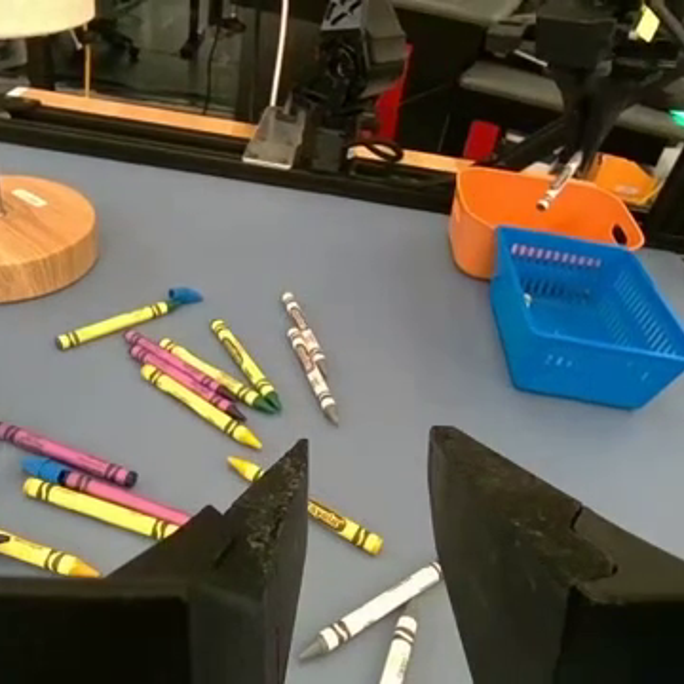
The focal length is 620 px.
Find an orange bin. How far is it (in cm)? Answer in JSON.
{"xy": [496, 196], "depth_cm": 57.3}
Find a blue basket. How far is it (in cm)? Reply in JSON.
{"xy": [599, 344], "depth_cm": 37.7}
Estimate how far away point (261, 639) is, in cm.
6.0
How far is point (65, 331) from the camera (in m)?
0.402
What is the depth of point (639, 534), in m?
0.337
